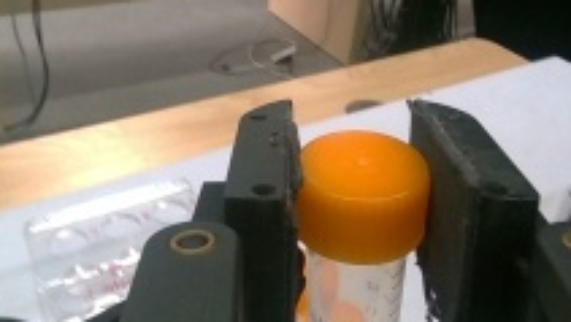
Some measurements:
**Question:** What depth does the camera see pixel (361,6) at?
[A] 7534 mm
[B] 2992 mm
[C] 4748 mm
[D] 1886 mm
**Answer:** [D]

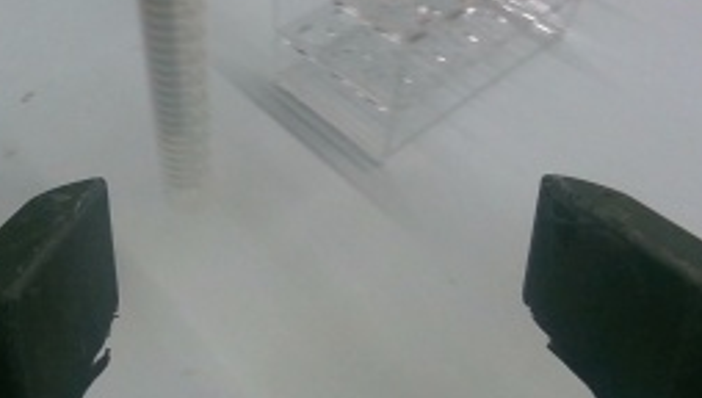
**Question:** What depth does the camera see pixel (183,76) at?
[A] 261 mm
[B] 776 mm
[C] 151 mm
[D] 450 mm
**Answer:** [C]

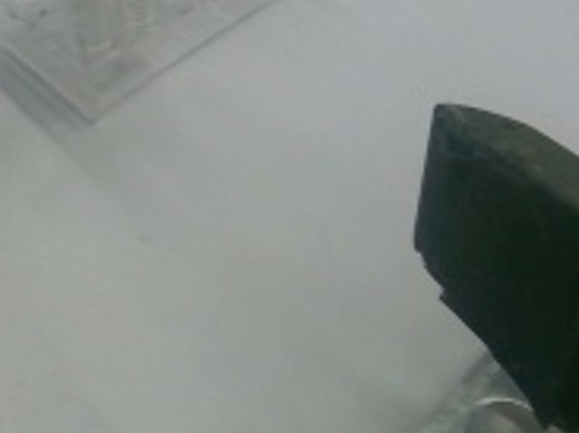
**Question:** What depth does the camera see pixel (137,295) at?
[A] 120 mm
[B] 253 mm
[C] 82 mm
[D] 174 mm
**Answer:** [B]

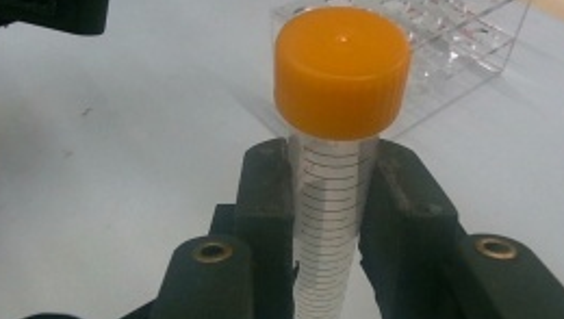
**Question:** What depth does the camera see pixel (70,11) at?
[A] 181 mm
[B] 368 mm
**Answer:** [A]

